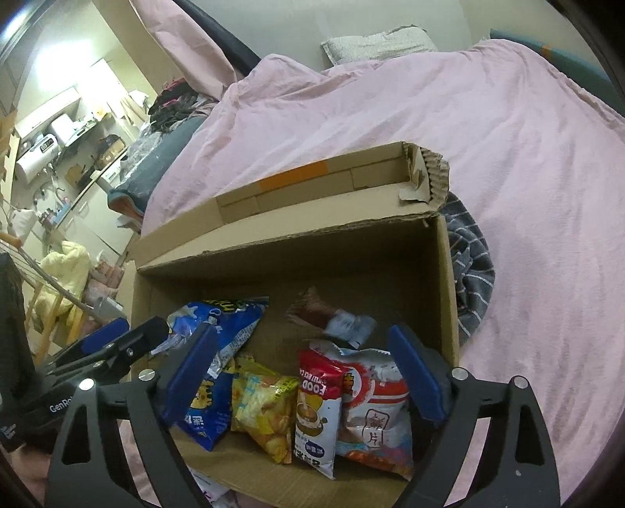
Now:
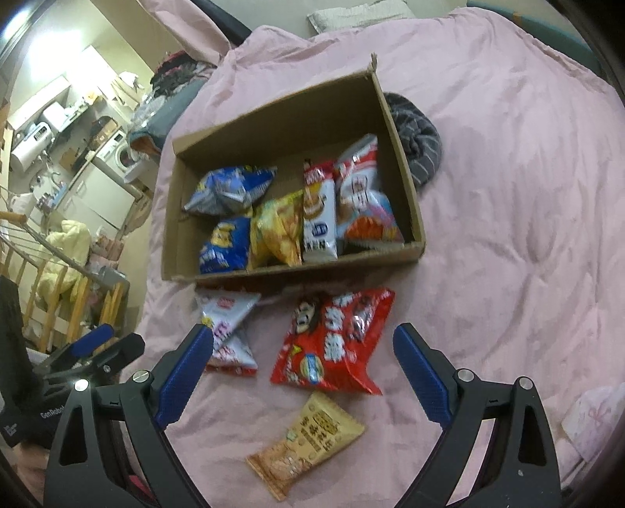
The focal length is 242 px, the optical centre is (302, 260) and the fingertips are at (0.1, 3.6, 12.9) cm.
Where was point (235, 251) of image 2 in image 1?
[216, 408]
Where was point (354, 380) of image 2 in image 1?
out of view
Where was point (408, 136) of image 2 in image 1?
[457, 278]
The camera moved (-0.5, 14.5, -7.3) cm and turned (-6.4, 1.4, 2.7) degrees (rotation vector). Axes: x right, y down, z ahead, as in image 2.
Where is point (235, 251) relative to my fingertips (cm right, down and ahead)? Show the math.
In image 1: (216, 408)
Lens distortion: too large to triangulate
Depth by eye ≈ 29.0 cm
Right of the camera ≈ -8.3 cm
Down from the camera ≈ -1.1 cm
Offset = (right, down, depth) - fingertips = (-8.3, -1.1, 29.0) - (0.1, 3.6, 12.9) = (-8.4, -4.7, 16.1) cm
Would closing now pinch that exact spot? no
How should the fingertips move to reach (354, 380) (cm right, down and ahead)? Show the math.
In image 1: out of view, so can't triangulate
Depth by eye ≈ 16.3 cm
Right of the camera ≈ 3.9 cm
Down from the camera ≈ 9.0 cm
Offset = (right, down, depth) - fingertips = (3.9, 9.0, 16.3) - (0.1, 3.6, 12.9) = (3.8, 5.4, 3.4) cm
Would closing now pinch that exact spot? no
